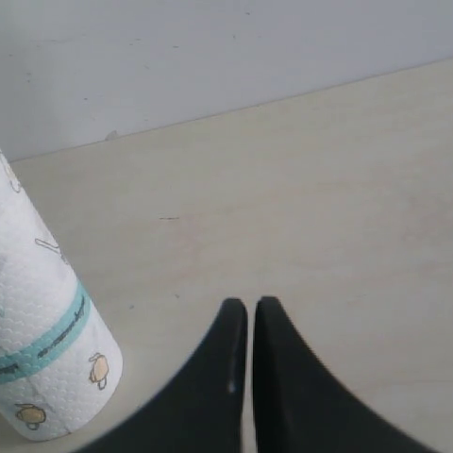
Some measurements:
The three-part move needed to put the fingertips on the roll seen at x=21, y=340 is 13.0 cm to the left, 9.1 cm down and 12.2 cm forward.
